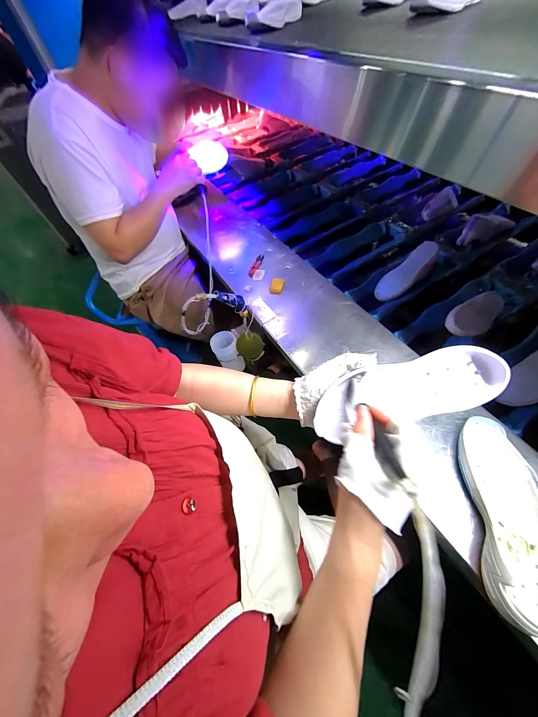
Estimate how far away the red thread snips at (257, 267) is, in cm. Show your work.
Edges: (263, 254), (250, 277)
Actual size ~ 8.2 cm
Size in pixels = sqrt((263 - 250)**2 + (277 - 254)**2) = 26 px
Focal length ~ 260 px
Distance from the camera = focal length * actual size / size in pixels = 260 * 8.2 / 26 = 82.0 cm
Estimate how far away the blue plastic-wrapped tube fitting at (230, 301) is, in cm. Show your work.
Edges: (215, 292), (246, 309)
Actual size ~ 8.9 cm
Size in pixels = sqrt((246 - 215)**2 + (309 - 292)**2) = 35 px
Distance from the camera = focal length * actual size / size in pixels = 260 * 8.9 / 35 = 66.1 cm
